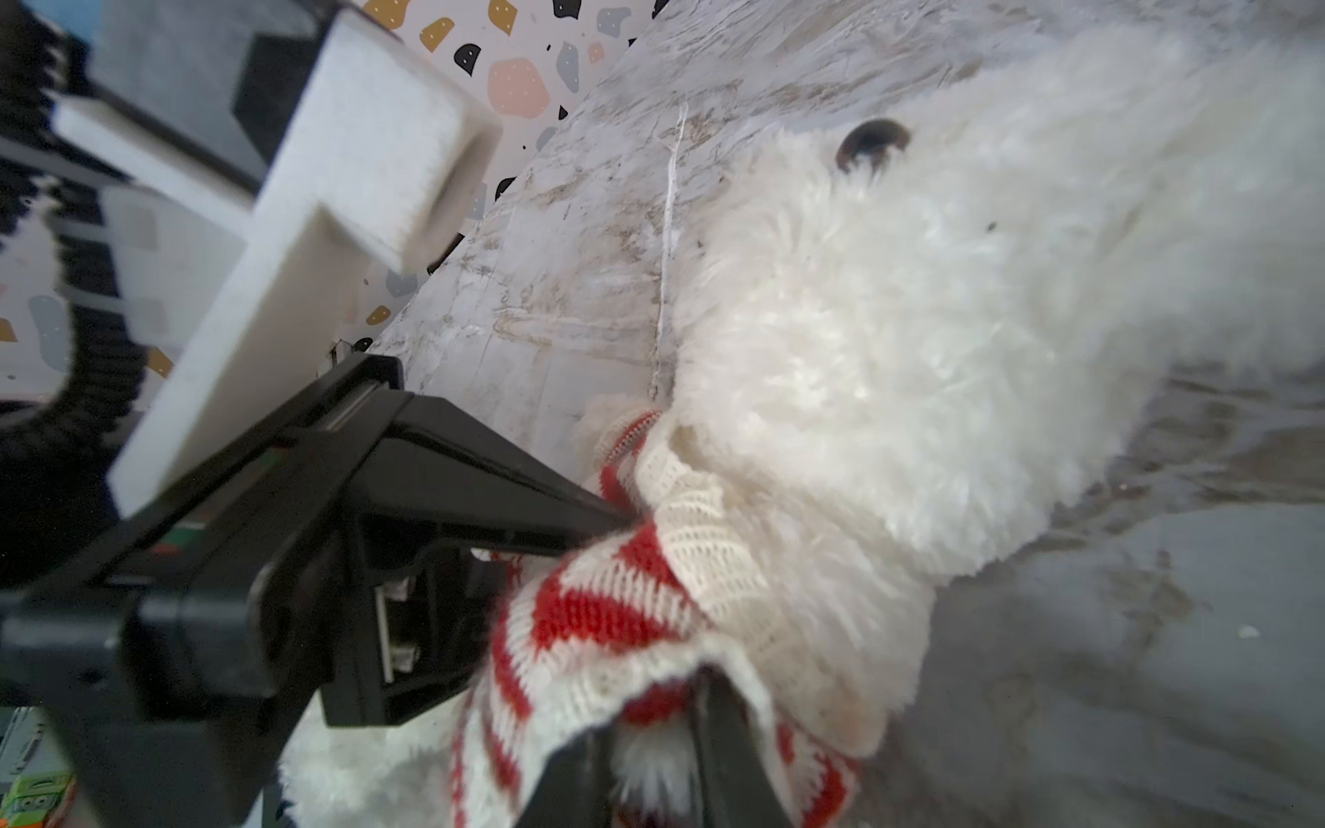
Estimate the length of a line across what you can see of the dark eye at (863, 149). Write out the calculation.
Real size ≈ 1.7 cm
Endpoints: (839, 168), (898, 124)
Size in the image = √((898 − 839)² + (168 − 124)²) = 74 px
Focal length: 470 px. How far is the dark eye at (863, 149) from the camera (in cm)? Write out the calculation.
Distance from the camera = focal length × real size ÷ size in the image = 470 × 1.7 ÷ 74 = 10.8 cm
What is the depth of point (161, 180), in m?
0.069
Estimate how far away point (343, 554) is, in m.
0.092
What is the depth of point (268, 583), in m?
0.072
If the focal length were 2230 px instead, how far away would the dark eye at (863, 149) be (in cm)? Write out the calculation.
Distance from the camera = focal length × real size ÷ size in the image = 2230 × 1.7 ÷ 74 = 51.2 cm
